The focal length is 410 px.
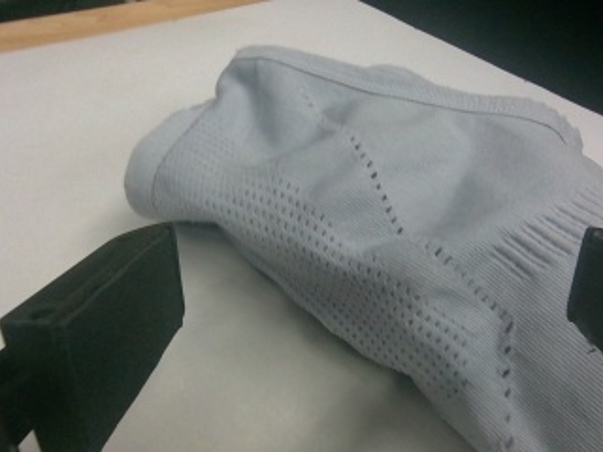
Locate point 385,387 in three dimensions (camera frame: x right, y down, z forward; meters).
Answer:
(0.034, 0.064, 0.160)

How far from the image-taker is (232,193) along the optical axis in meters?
0.154

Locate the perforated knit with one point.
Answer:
(391, 255)

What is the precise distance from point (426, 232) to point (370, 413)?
7.2 centimetres

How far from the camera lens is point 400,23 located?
0.423 meters

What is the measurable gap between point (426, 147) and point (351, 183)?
41 mm

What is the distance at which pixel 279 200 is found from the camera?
148mm

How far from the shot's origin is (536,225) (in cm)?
14.3

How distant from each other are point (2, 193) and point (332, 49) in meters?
0.268

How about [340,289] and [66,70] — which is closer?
[340,289]

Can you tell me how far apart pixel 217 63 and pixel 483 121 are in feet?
0.723

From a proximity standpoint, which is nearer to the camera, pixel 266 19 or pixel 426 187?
pixel 426 187

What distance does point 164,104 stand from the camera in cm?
27.7

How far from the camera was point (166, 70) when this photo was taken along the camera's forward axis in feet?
1.006

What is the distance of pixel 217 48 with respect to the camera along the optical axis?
340 millimetres

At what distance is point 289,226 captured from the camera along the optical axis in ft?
0.480

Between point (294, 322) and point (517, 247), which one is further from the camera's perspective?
point (294, 322)

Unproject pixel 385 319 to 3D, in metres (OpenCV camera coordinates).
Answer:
(0.030, 0.033, 0.141)
